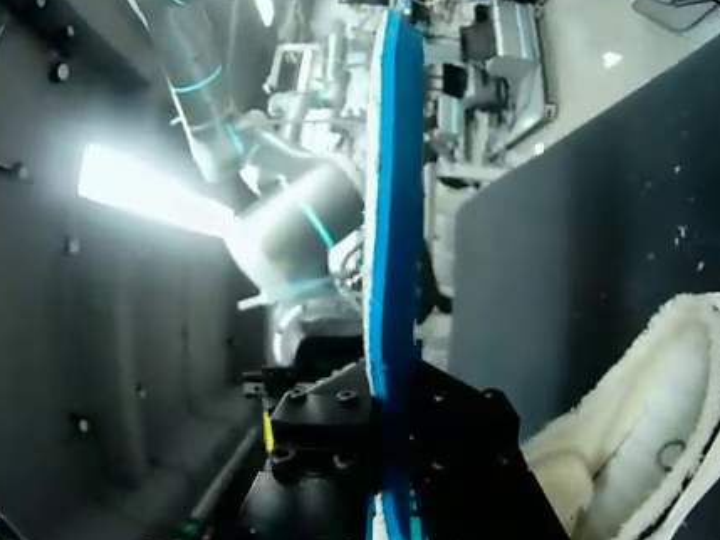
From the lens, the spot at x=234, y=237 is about 37.5 cm away.
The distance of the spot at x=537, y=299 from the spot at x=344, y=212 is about 22.8 cm.
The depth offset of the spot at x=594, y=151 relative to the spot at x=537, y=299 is -10.6 cm.
